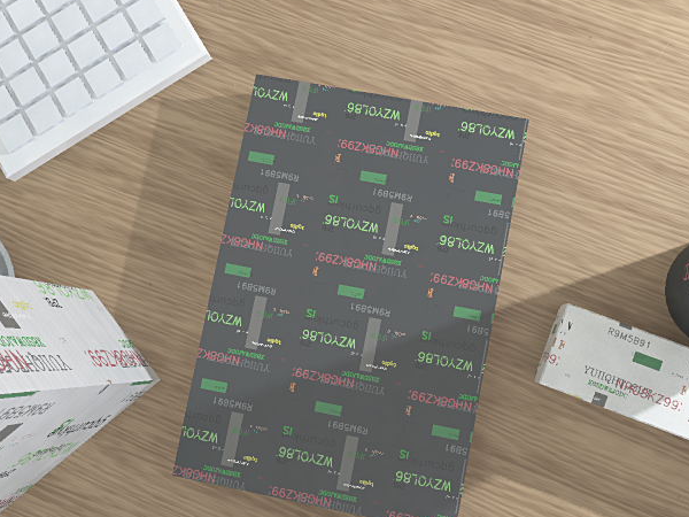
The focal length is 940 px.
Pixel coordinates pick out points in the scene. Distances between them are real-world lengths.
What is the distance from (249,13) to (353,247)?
152 millimetres

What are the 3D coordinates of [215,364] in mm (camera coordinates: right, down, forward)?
(-66, 54, 485)

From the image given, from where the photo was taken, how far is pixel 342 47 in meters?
0.520

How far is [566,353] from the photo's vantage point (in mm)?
452

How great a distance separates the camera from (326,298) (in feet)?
1.578

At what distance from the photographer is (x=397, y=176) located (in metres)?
0.483

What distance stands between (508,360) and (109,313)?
0.714ft

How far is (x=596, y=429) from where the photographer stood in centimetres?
48.3

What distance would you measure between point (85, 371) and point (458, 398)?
0.586 ft

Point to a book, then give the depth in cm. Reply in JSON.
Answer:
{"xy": [353, 302], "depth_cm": 47.9}

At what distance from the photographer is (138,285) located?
521mm

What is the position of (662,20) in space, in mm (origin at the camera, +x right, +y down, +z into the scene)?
(172, -129, 500)

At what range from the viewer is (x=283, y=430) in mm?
477

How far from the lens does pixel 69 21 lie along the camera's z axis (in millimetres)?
523

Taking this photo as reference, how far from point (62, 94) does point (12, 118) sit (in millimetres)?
31
